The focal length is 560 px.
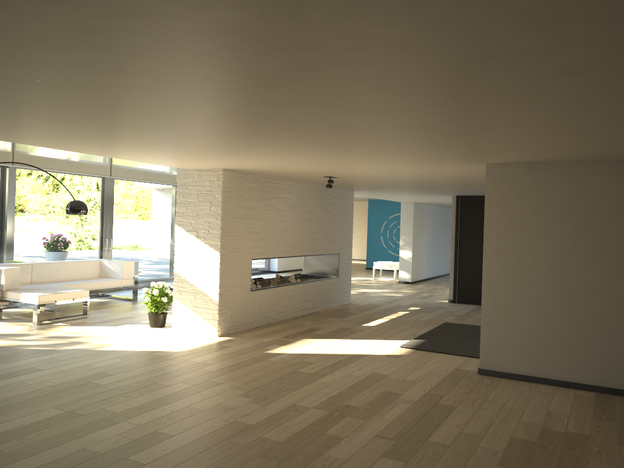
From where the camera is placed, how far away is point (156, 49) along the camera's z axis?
6.67ft

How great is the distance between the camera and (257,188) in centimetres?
711

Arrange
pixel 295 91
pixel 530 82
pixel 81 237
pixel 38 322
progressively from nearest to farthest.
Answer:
pixel 530 82 → pixel 295 91 → pixel 38 322 → pixel 81 237

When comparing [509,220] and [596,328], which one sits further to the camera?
[509,220]

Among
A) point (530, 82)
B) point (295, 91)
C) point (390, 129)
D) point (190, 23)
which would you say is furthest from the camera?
point (390, 129)

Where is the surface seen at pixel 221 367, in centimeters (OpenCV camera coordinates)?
(-83, 122, 517)

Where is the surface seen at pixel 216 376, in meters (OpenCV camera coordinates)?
(-0.82, 1.23, 4.85)

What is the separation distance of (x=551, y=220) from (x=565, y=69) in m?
3.05

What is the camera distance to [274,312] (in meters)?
7.57

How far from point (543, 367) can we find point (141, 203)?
8.17m

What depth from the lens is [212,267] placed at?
257 inches

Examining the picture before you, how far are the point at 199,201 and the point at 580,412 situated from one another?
4454 mm

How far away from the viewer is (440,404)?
4289 millimetres

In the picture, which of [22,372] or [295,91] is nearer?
[295,91]

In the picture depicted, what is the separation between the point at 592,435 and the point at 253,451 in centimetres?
224

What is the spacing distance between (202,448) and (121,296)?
652cm

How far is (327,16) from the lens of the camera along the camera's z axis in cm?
166

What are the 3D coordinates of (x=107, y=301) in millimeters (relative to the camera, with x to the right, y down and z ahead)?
(-3287, 1085, 9031)

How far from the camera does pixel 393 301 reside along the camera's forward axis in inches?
401

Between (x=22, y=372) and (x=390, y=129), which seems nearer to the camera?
(x=390, y=129)

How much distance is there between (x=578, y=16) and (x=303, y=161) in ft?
13.1

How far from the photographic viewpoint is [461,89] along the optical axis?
8.14 feet

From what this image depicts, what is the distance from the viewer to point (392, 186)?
27.5ft
